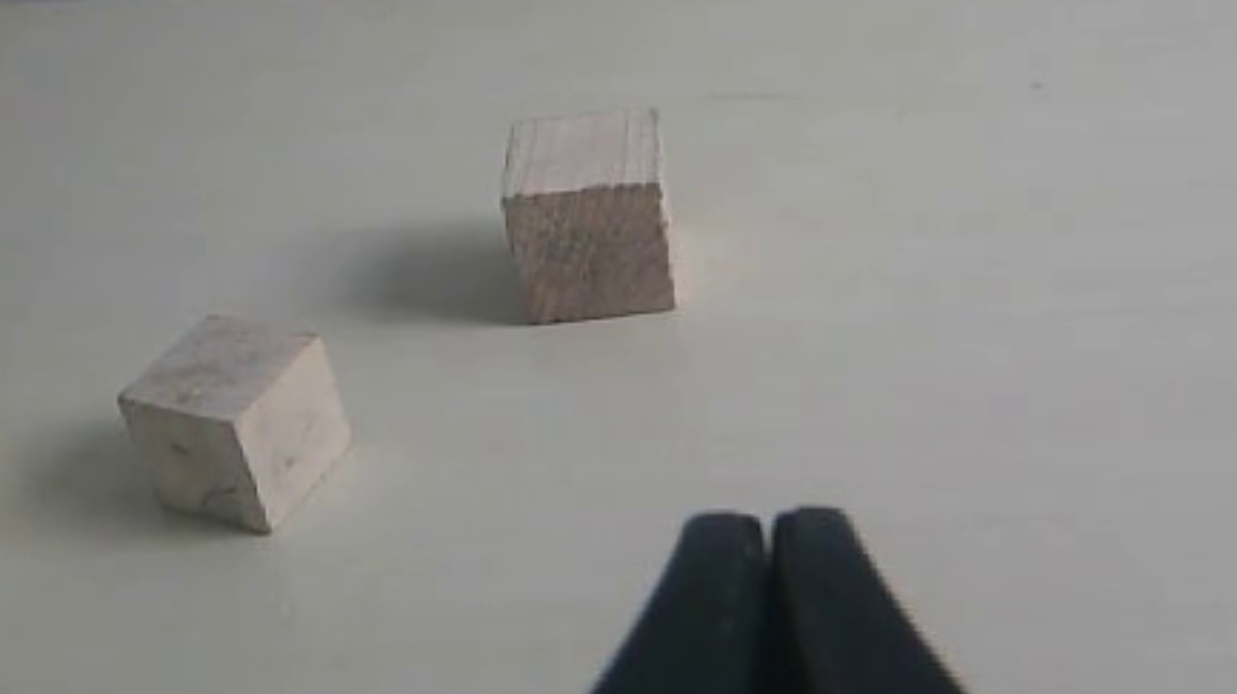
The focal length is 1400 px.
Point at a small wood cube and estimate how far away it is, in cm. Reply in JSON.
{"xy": [235, 421], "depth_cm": 36.3}
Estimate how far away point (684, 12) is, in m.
0.65
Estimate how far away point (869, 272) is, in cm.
46.4
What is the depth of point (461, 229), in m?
0.51
